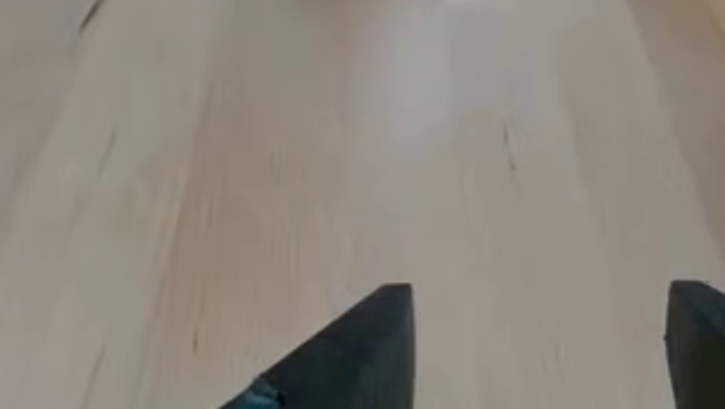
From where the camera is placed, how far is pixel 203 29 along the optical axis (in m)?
0.320

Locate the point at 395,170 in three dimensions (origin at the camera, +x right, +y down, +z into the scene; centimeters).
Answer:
(1.2, -1.2, 27.8)

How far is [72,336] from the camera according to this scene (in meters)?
0.221

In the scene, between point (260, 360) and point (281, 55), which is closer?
point (260, 360)

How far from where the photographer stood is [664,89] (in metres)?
0.332

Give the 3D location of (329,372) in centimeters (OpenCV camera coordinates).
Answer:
(-0.3, 1.7, 7.9)

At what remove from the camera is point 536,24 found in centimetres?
35.4

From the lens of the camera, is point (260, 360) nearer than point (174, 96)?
Yes

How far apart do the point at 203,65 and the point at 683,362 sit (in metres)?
0.246

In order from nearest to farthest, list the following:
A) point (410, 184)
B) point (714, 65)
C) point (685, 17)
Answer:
point (410, 184) < point (714, 65) < point (685, 17)

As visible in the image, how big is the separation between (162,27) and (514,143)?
0.147m

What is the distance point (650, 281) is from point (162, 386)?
0.157 metres

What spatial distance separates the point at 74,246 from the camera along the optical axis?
0.242 metres

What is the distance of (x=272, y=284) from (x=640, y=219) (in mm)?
134

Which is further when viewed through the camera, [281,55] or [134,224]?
[281,55]

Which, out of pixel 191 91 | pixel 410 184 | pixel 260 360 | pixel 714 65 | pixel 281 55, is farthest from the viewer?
pixel 714 65

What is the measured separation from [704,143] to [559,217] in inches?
3.42

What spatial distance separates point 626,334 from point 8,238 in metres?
0.189

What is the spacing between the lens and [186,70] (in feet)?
0.993

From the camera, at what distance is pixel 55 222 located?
9.71 inches

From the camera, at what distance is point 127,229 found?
0.248 m

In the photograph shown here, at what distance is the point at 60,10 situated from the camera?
0.318m

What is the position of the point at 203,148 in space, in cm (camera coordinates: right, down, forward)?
(-5.4, -1.9, 27.5)
